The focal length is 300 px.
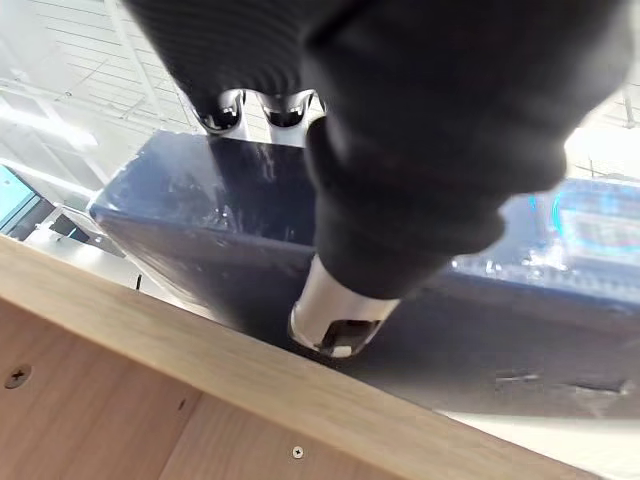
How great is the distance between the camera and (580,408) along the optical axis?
0.12 metres

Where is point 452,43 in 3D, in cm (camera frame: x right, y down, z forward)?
(1.6, -2.6, 3.9)

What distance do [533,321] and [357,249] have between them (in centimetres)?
6.2

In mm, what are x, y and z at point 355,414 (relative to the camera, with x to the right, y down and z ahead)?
(7, 44, 80)

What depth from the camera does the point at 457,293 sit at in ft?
0.29

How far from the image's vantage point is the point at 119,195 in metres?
0.11

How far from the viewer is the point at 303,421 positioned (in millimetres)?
77

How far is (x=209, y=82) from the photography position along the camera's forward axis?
0.08m

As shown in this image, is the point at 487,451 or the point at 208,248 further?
the point at 208,248

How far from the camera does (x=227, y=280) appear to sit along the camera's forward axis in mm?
117

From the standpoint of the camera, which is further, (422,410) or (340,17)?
(422,410)

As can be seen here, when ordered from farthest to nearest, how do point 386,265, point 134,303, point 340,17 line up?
point 134,303, point 386,265, point 340,17

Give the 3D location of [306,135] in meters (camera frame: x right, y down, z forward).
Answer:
(-0.005, -0.023, 0.063)

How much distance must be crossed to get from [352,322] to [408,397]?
97mm

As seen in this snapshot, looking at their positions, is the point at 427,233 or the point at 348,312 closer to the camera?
the point at 427,233

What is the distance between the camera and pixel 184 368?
3.25 inches

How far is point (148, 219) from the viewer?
10.5cm

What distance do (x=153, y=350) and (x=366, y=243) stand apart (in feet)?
0.22

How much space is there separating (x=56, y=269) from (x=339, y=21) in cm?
11.6

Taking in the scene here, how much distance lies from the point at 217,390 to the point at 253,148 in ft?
0.28

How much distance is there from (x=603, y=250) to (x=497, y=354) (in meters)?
0.05

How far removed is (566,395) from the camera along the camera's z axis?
11.9 cm

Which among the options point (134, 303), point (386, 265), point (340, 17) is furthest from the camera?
point (134, 303)
